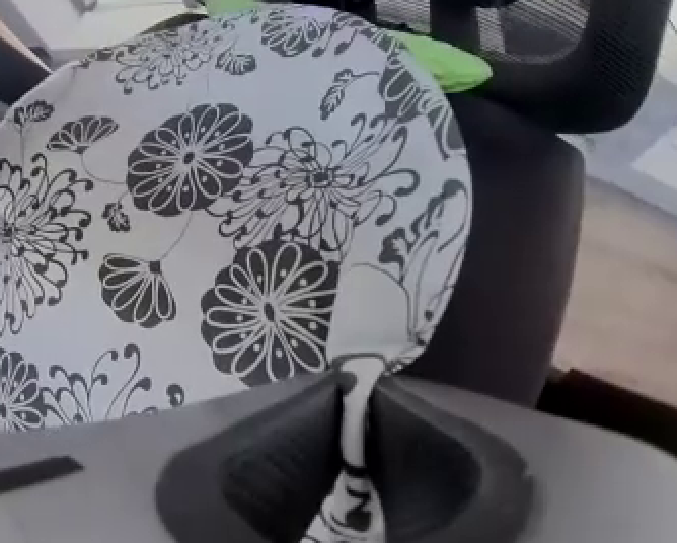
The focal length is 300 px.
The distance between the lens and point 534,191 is 16 centimeters.
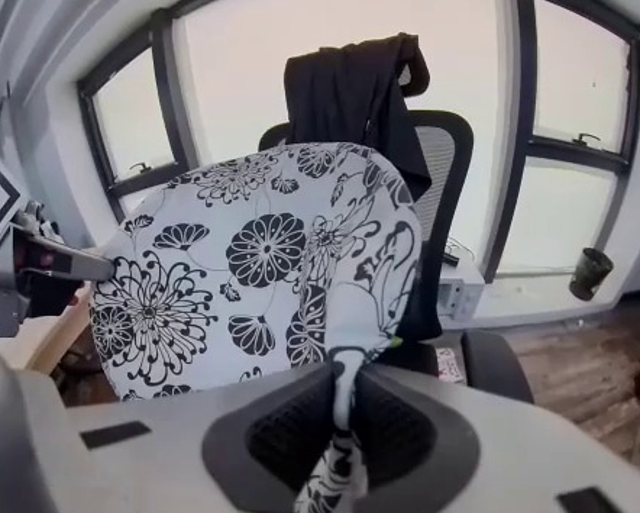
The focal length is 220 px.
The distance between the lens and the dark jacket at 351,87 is 40 centimeters.
